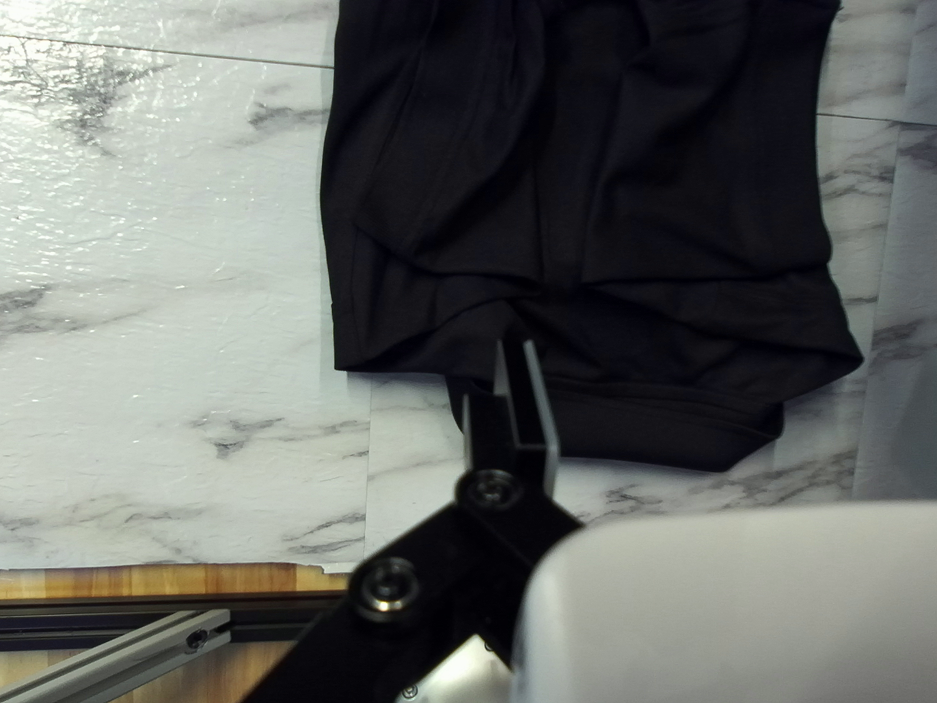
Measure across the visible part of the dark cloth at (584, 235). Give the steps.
Real size ≈ 27.8 cm
Edges: (325, 235), (828, 235)
Size in pixels = 828 − 325 = 503 px
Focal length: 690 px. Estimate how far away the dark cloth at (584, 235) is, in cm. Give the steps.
Distance from the camera = focal length × real size ÷ size in pixels = 690 × 27.8 ÷ 503 = 38.1 cm
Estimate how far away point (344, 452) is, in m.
0.386
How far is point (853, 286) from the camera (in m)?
0.418
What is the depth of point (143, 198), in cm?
35.4
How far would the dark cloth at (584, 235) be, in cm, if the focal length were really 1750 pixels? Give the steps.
Distance from the camera = focal length × real size ÷ size in pixels = 1750 × 27.8 ÷ 503 = 96.7 cm
